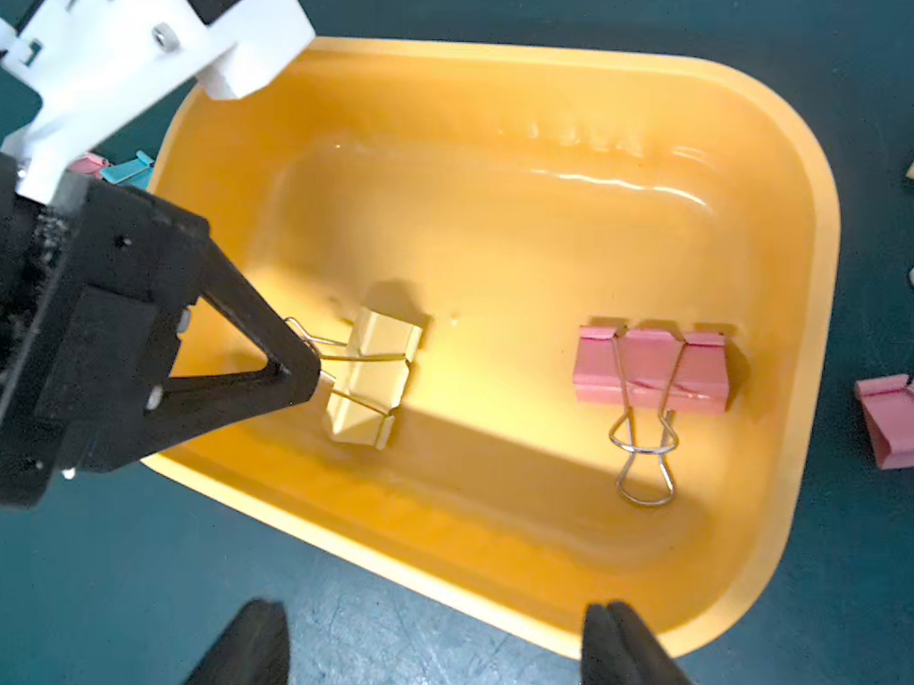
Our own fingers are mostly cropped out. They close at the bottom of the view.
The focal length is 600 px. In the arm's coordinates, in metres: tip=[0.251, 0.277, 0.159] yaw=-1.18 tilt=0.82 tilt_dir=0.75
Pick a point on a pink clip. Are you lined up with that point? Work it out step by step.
Pink clip: pixel (654, 371)
Where the gripper would land if it went straight down: (546, 560)
Error right in the image ≈ 0.041 m
Error up in the image ≈ 0.060 m
Image right, in the arm's axes = (cos(yaw), sin(yaw)) = (cos(-1.18), sin(-1.18)) = (0.381, -0.925)
Image up, in the arm's axes = (-sin(yaw), cos(yaw)) = (0.925, 0.381)
Move = error right * image right + error up * image up = 0.041 * (0.381, -0.925) + 0.060 * (0.925, 0.381) = (0.071, -0.015) m
New position = tip + move = (0.251, 0.277) + (0.071, -0.015) = (0.322, 0.262) m
Length of the move = sqrt(0.071^2 + (-0.015)^2) = 0.073 m
Lined up (within 0.02 m)? 0.073 >= 0.02, so no
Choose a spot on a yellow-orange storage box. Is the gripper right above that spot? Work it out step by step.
Yellow-orange storage box: pixel (817, 293)
Where the gripper would land if it went straight down: (546, 560)
Error right in the image ≈ 0.082 m
Error up in the image ≈ 0.069 m
Image right, in the arm's axes = (cos(yaw), sin(yaw)) = (cos(-1.18), sin(-1.18)) = (0.381, -0.925)
Image up, in the arm's axes = (-sin(yaw), cos(yaw)) = (0.925, 0.381)
Move = error right * image right + error up * image up = 0.082 * (0.381, -0.925) + 0.069 * (0.925, 0.381) = (0.095, -0.050) m
New position = tip + move = (0.251, 0.277) + (0.095, -0.050) = (0.346, 0.227) m
Length of the move = sqrt(0.095^2 + (-0.050)^2) = 0.107 m
Lined up (within 0.02 m)? 0.107 >= 0.02, so no
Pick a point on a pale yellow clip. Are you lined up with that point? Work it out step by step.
Pale yellow clip: pixel (375, 378)
Where the gripper would land if it went straight down: (546, 560)
Error right in the image ≈ -0.072 m
Error up in the image ≈ 0.066 m
Image right, in the arm's axes = (cos(yaw), sin(yaw)) = (cos(-1.18), sin(-1.18)) = (0.381, -0.925)
Image up, in the arm's axes = (-sin(yaw), cos(yaw)) = (0.925, 0.381)
Move = error right * image right + error up * image up = -0.072 * (0.381, -0.925) + 0.066 * (0.925, 0.381) = (0.034, 0.092) m
New position = tip + move = (0.251, 0.277) + (0.034, 0.092) = (0.285, 0.369) m
Length of the move = sqrt(0.034^2 + 0.092^2) = 0.098 m
Lined up (within 0.02 m)? 0.098 >= 0.02, so no
